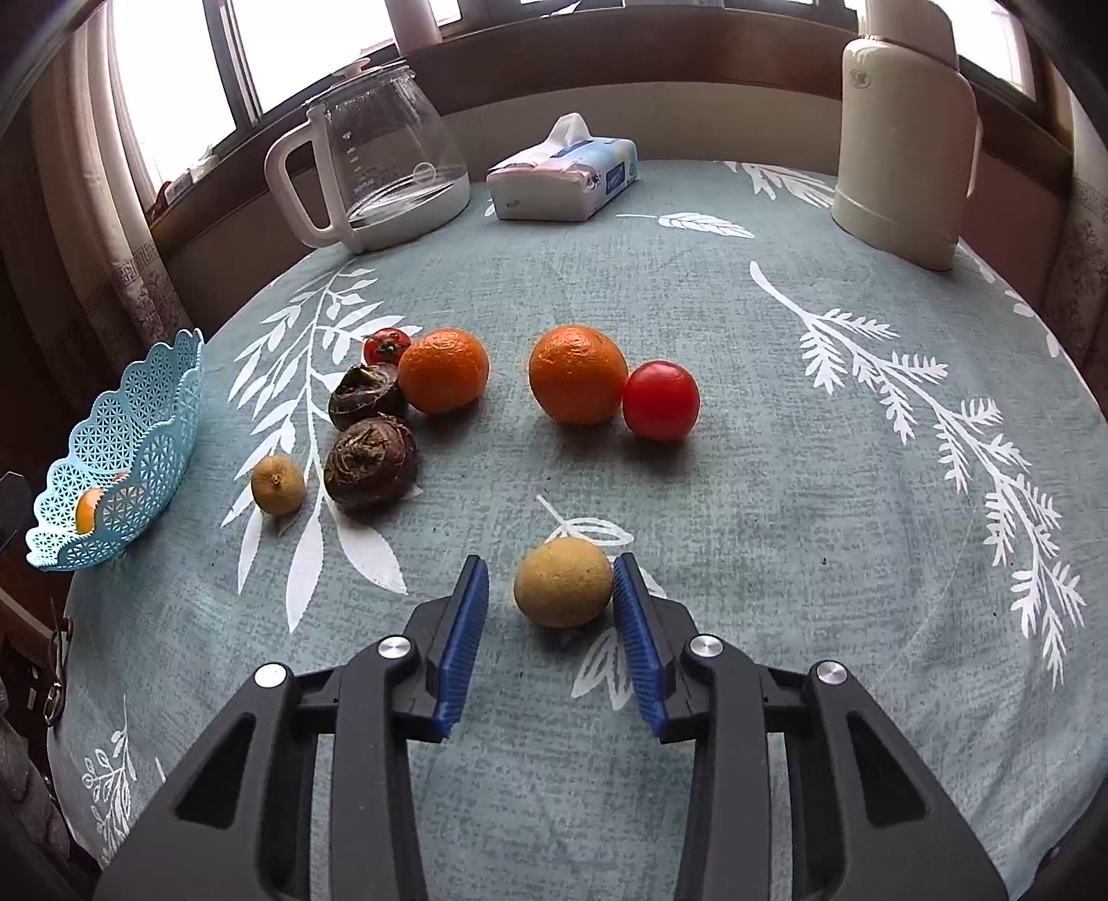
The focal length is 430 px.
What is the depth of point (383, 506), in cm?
16.2
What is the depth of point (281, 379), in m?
0.24
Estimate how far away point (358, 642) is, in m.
0.13
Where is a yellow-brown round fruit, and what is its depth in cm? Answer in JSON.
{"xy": [563, 580], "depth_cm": 10.9}
